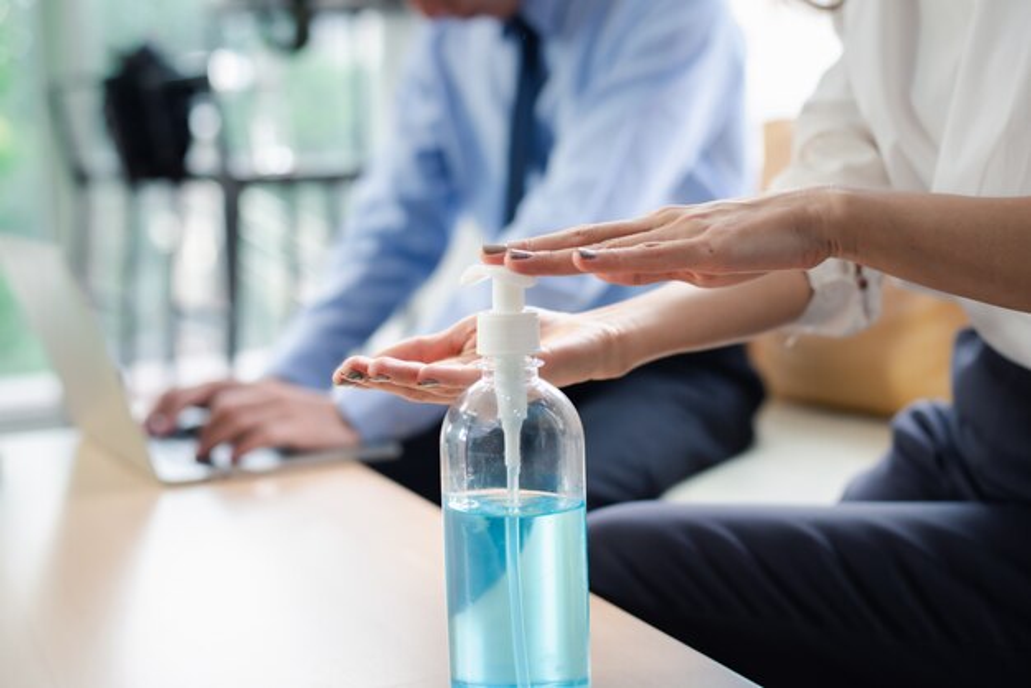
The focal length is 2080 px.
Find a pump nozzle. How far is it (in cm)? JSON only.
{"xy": [508, 353], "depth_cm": 101.3}
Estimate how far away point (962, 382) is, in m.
1.407
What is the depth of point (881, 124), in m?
1.358
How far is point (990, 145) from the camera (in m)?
1.258
